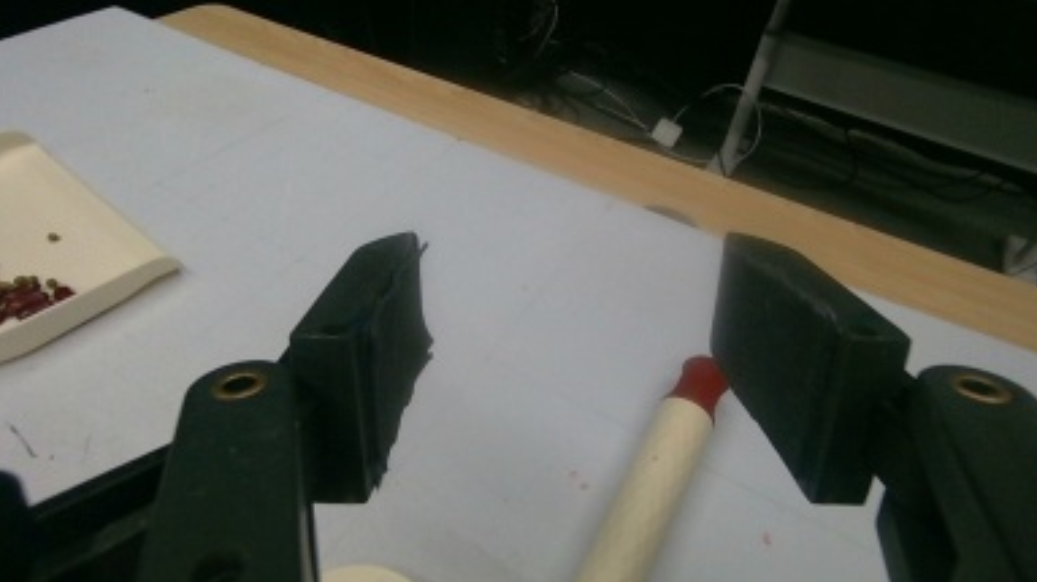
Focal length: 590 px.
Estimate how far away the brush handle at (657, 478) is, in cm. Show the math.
Actual size ≈ 2.1 cm
Edge pixels: (631, 466), (682, 490)
Apparent size = √((682 - 631)² + (490 - 466)²) = 56 px
Depth = focal length · actual size / apparent size = 590 · 2.1 / 56 = 22.1 cm
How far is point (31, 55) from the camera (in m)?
0.465
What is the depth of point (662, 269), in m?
0.330
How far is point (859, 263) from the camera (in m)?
0.371
